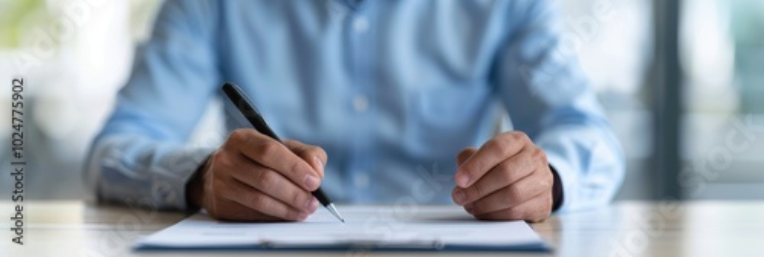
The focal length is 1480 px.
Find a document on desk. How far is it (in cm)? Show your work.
Position in the image: (352, 233)
Opposite edges: (138, 242), (535, 233)
Size in the image = √((535 − 138)² + (242 − 233)²) = 397 px
Physical size ≈ 27.9 cm
Depth = focal length × physical size / size in the image = 1480 × 27.9 / 397 = 104.0 cm
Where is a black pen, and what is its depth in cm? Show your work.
Position in the image: (268, 132)
Opposite edges: (226, 83), (343, 221)
Size in the image = √((343 − 226)² + (221 − 83)²) = 181 px
Physical size ≈ 14.0 cm
Depth = focal length × physical size / size in the image = 1480 × 14.0 / 181 = 114.5 cm
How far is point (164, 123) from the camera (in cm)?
156.0
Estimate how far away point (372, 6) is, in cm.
160.3
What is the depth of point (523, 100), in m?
1.561
